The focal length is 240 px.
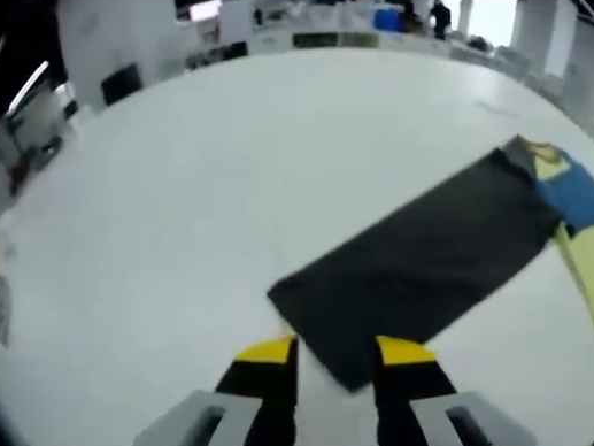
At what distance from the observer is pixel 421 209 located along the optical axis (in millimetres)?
193

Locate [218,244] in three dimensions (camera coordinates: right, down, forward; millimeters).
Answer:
(-65, 17, 194)

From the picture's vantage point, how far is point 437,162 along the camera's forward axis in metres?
0.238

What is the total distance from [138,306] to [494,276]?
11.34 inches

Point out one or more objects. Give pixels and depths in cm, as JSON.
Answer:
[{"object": "template", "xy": [422, 266], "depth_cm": 15.7}]

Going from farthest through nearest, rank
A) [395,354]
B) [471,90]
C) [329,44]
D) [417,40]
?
[329,44] → [417,40] → [471,90] → [395,354]

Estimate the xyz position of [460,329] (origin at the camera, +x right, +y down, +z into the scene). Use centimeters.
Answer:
(10.6, 7.0, 12.3)

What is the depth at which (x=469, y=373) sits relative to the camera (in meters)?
0.103

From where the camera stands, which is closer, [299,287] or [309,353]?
[309,353]

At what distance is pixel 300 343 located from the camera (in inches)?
5.34

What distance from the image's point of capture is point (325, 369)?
0.405ft

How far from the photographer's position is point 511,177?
0.208m

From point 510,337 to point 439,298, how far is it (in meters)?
0.068

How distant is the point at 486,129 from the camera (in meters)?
0.299

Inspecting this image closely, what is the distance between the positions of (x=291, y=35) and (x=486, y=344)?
2.328 m

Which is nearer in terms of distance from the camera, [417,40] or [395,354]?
[395,354]

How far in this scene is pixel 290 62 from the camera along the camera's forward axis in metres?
0.605

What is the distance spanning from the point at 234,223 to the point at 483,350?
21.6 centimetres
